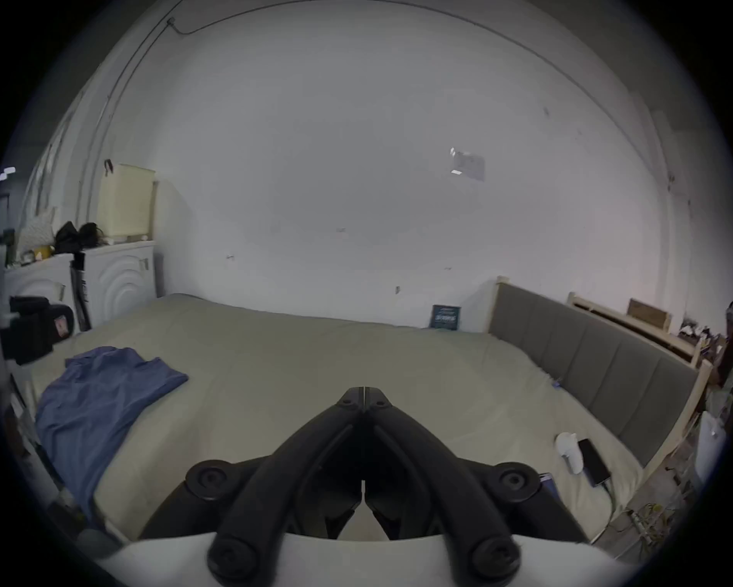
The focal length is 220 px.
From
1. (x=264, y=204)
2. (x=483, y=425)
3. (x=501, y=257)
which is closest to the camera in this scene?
(x=483, y=425)

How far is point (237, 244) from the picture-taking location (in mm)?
1094

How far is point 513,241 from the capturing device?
1.16 metres

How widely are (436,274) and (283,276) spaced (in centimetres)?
84.9

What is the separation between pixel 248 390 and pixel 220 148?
135.3 centimetres

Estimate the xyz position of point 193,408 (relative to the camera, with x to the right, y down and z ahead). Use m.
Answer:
(-0.407, 0.269, 0.361)

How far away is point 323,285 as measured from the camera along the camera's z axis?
45.89 inches

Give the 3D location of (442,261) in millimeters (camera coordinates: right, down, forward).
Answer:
(425, -179, 1166)

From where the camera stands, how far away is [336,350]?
79.0 cm

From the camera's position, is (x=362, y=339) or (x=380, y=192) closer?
(x=362, y=339)

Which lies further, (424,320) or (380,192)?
(424,320)

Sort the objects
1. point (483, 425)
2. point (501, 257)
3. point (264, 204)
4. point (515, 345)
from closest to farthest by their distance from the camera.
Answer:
point (483, 425) → point (515, 345) → point (264, 204) → point (501, 257)

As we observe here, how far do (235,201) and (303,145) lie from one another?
0.49 m

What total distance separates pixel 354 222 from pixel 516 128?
134.9 centimetres

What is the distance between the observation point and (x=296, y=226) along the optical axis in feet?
3.58

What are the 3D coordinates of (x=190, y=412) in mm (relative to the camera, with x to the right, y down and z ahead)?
(-405, 273, 345)

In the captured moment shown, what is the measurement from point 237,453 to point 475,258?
1341mm

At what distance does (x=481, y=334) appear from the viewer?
1.09m

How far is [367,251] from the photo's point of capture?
1138 millimetres

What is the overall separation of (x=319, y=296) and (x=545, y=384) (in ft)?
3.70

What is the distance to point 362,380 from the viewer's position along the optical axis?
0.63 metres

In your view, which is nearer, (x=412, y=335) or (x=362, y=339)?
(x=362, y=339)

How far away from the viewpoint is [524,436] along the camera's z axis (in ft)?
1.26
